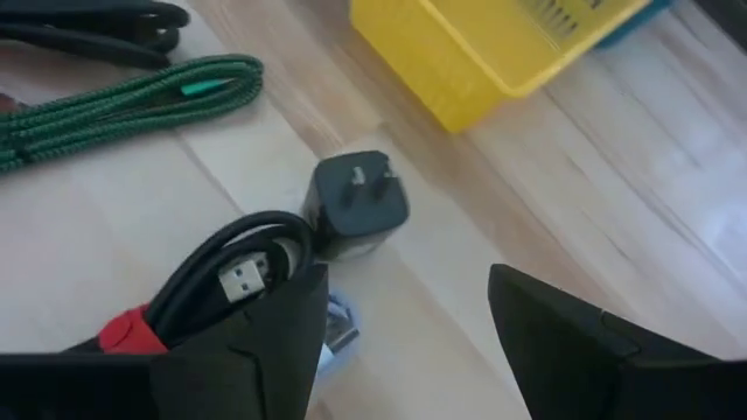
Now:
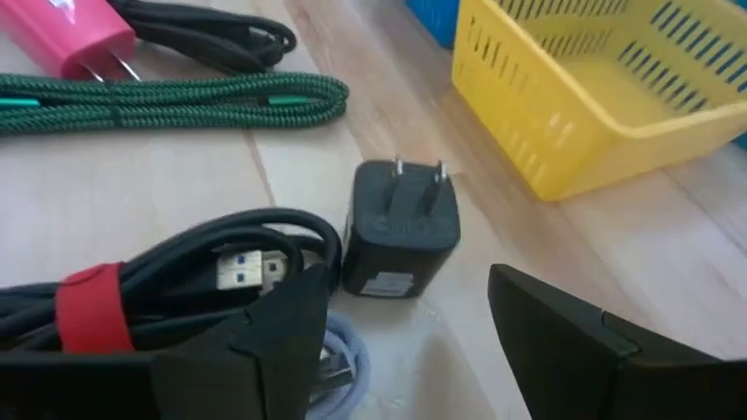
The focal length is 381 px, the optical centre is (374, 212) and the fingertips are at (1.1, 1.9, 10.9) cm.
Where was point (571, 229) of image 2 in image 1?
[475, 151]
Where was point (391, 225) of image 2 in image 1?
[356, 217]
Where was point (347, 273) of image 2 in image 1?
[320, 247]
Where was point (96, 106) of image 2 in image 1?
out of view
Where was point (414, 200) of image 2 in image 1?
[368, 189]
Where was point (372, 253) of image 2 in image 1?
[344, 239]
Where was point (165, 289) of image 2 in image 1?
[189, 318]
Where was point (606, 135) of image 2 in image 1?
[501, 94]
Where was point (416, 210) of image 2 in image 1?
[370, 198]
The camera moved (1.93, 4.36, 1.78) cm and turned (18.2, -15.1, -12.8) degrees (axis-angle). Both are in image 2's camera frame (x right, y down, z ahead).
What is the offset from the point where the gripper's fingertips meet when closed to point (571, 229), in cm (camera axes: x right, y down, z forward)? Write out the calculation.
Match in image 1: (475, 151)
Lens distortion: small
Without the rotation = (475, 151) rotated by (-18.2, 15.1, 12.8) degrees = (594, 312)
Shift in y = 312 - 229 = 83 px
Pixels from centre = 312 - 212 = 100 px
Depth = (focal length × move down - pixels from centre × move ahead) / shift = (381 × 4.36 - 100 × 1.78) / 83 = (1661.16 - 178) / 83 = 1483.16 / 83 = 17.9 cm
Right of the camera = (x - centre x) × depth / focal length = (571 - 374) × 17.9 / 381 = 9.3 cm
Down from the camera = (y - centre y) × depth / focal length = (229 - 212) × 17.9 / 381 = 0.8 cm
From the fingertips = (right, down, depth) - fingertips = (9.3, 0.8, 17.9) - (1.1, 1.9, 10.9) = (8.2, -1.1, 7.0) cm
Between the fingers? no
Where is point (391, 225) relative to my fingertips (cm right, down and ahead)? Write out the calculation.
Match in image 1: (356, 217)
Lens distortion: small
Without the rotation = (356, 217) rotated by (-18.2, 15.1, 12.8) degrees = (444, 351)
Shift in y = 351 - 225 = 126 px
Pixels from centre = 351 - 212 = 139 px
Depth = (focal length × move down - pixels from centre × move ahead) / shift = (381 × 4.36 - 139 × 1.78) / 126 = (1661.16 - 247.42) / 126 = 1413.74 / 126 = 11.2 cm
Right of the camera = (x - centre x) × depth / focal length = (391 - 374) × 11.2 / 381 = 0.5 cm
Down from the camera = (y - centre y) × depth / focal length = (225 - 212) × 11.2 / 381 = 0.4 cm
From the fingertips = (right, down, depth) - fingertips = (0.5, 0.4, 11.2) - (1.1, 1.9, 10.9) = (-0.6, -1.5, 0.3) cm
Between the fingers? maybe
